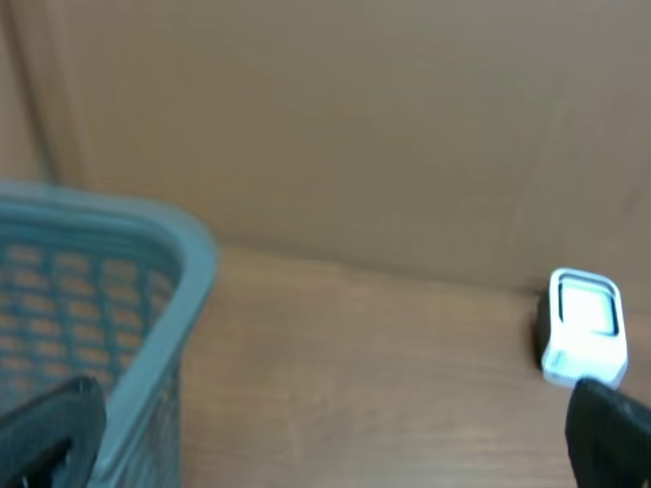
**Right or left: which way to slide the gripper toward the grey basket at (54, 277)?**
The lateral correction needed for the grey basket at (54, 277) is to the left.

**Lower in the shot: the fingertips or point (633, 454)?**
Point (633, 454) is lower in the shot.

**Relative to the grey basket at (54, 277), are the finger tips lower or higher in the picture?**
The finger tips are lower in the picture.

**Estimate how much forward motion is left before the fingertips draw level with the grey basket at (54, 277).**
Looking down the gripper's axis, the fingertips are behind the grey basket at (54, 277) by 18.2 centimetres.

